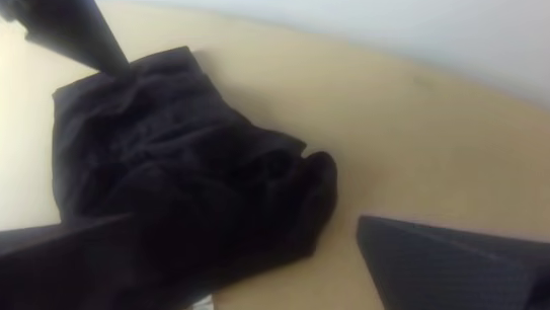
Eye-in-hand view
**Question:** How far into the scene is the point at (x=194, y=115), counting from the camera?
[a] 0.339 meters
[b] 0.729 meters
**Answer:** a

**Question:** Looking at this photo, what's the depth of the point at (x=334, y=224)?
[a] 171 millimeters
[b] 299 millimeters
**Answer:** b

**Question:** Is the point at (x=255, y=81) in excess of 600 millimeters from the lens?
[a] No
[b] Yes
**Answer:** a

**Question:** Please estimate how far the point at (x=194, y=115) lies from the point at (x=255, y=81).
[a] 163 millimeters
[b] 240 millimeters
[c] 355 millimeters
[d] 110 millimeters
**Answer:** d

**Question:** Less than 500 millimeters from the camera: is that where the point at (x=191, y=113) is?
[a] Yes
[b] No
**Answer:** a

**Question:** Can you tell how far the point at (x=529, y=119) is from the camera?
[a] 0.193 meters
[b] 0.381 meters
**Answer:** b

